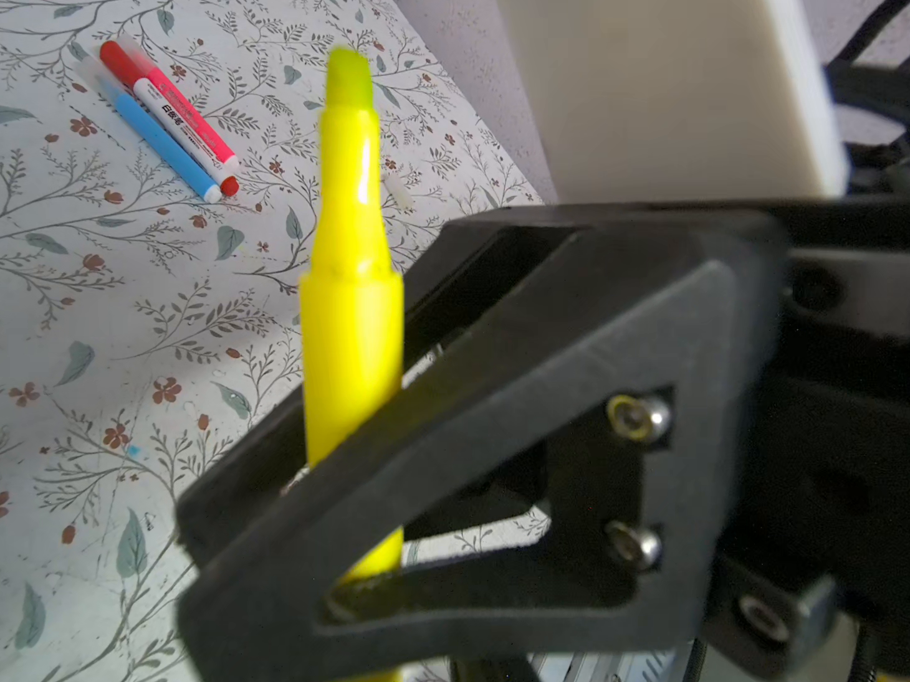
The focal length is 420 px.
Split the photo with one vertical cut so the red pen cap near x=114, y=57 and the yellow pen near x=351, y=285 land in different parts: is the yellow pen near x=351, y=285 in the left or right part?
Right
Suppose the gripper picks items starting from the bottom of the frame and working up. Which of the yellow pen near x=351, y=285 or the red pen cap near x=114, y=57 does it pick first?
The yellow pen
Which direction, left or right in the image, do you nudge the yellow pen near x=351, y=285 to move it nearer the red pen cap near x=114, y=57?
Left
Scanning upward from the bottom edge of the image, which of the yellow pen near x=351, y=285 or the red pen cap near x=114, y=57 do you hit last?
The red pen cap
